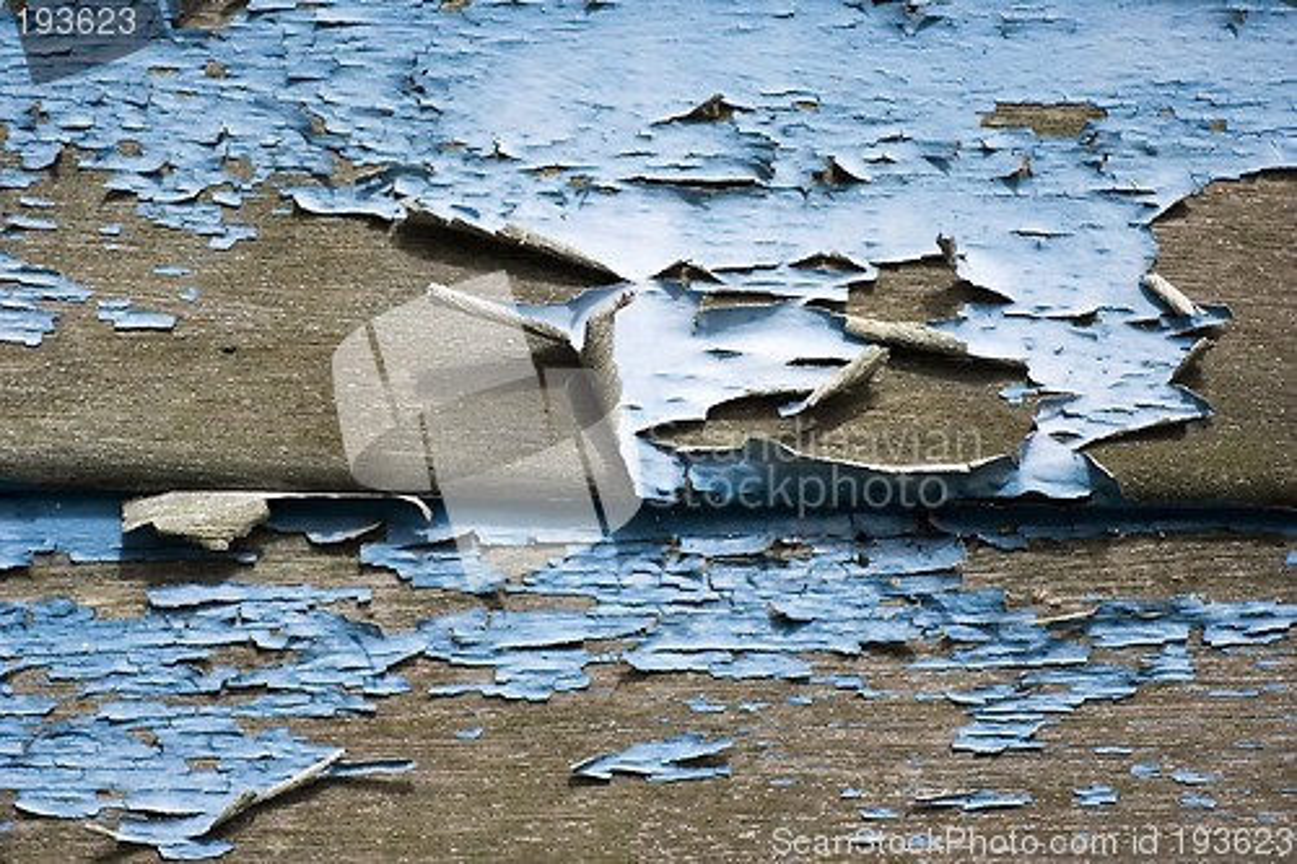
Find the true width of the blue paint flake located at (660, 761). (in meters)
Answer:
0.009
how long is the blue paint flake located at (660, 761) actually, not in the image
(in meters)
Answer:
0.036
